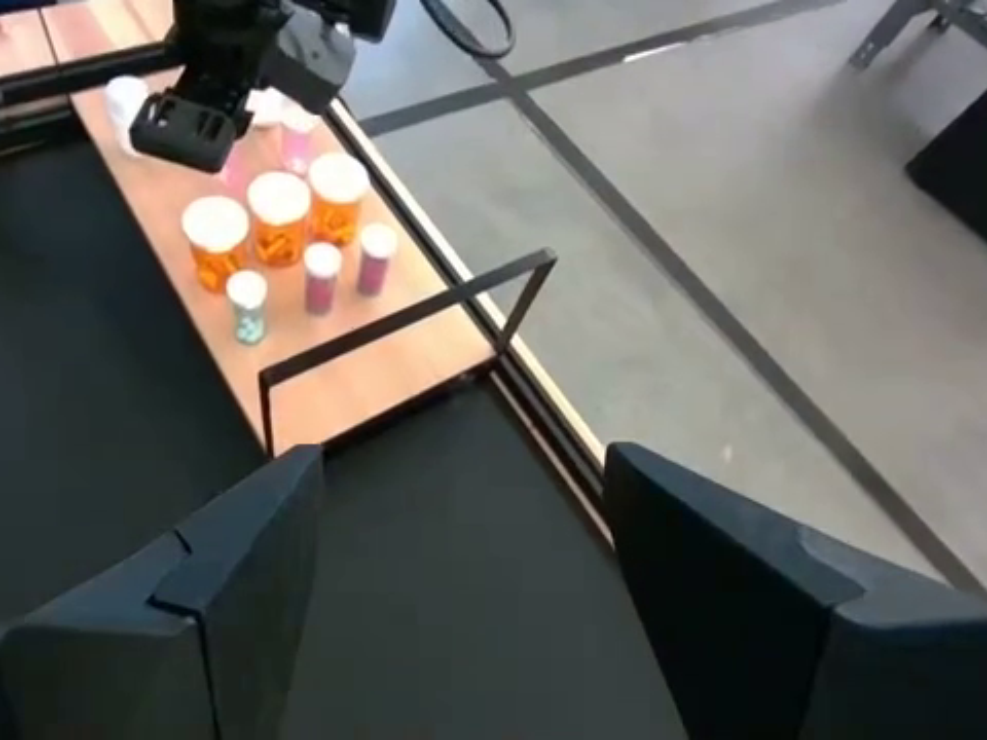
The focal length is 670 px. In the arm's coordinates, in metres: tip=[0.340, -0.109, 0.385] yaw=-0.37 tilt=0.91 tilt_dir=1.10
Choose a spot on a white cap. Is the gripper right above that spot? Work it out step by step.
White cap: pixel (216, 223)
Spot straight below the gripper: (353, 701)
Gap right in the picture ≈ -0.119 m
Gap up in the picture ≈ 0.293 m
Picture right, in the arm's axes = (cos(yaw), sin(yaw)) = (cos(-0.37), sin(-0.37)) = (0.932, -0.362)
Picture up, in the arm's axes = (-sin(yaw), cos(yaw)) = (0.362, 0.932)
Move = gap right · picture right + gap up · picture up = -0.119 · (0.932, -0.362) + 0.293 · (0.362, 0.932) = (-0.005, 0.316) m
Goal = tip + move = (0.340, -0.109) + (-0.005, 0.316) = (0.335, 0.207) m
Distance to move = √((-0.005)² + 0.316²) = 0.316 m
Lined up (within 0.02 m)? 0.316 ≥ 0.02, so no
